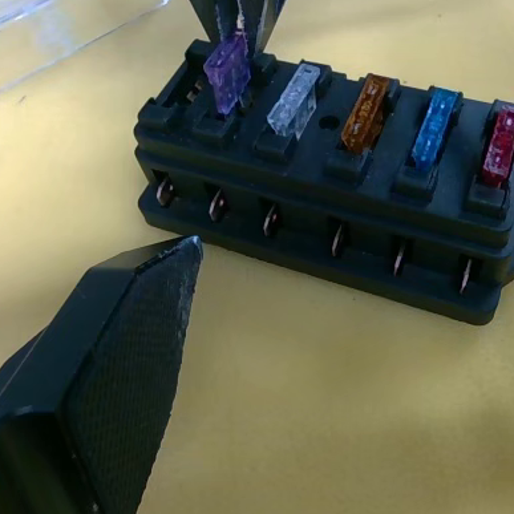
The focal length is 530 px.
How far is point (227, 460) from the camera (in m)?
0.110
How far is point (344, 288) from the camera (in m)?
0.135
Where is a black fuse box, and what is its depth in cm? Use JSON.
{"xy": [434, 241], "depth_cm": 11.7}
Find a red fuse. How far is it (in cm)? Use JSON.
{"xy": [509, 120], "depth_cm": 12.2}
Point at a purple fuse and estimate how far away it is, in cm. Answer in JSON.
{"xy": [229, 68], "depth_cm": 12.3}
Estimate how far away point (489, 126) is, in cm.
12.5
